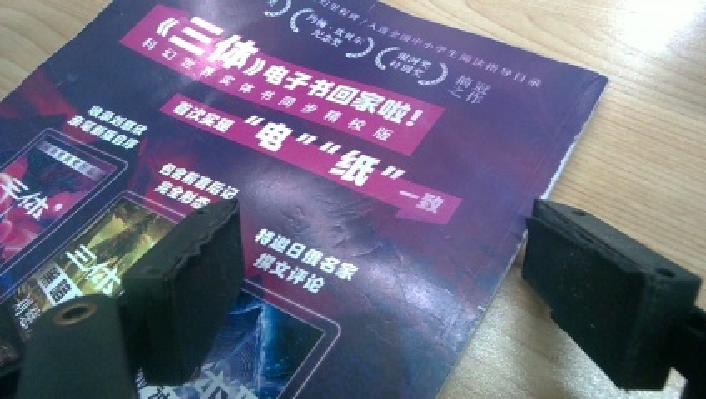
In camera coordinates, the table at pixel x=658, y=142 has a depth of 12 cm.
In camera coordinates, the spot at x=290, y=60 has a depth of 14 cm.
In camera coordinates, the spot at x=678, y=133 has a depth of 12 cm.
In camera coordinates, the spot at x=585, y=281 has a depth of 7 cm.
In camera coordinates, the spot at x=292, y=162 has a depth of 12 cm.
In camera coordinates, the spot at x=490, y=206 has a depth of 10 cm.
